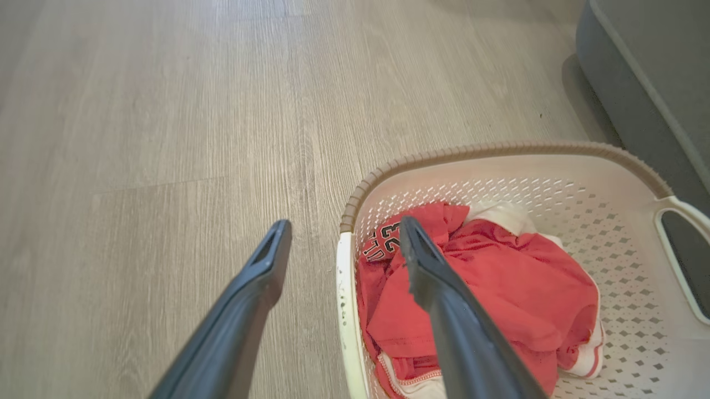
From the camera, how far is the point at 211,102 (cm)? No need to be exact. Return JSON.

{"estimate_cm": 42}

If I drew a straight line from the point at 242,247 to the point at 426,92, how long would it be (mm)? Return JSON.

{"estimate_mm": 368}

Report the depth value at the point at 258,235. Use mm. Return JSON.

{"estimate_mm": 352}

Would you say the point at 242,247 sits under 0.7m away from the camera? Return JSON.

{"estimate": true}

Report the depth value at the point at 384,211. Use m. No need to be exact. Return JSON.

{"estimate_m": 0.28}

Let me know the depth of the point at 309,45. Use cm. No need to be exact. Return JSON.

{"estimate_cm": 47}

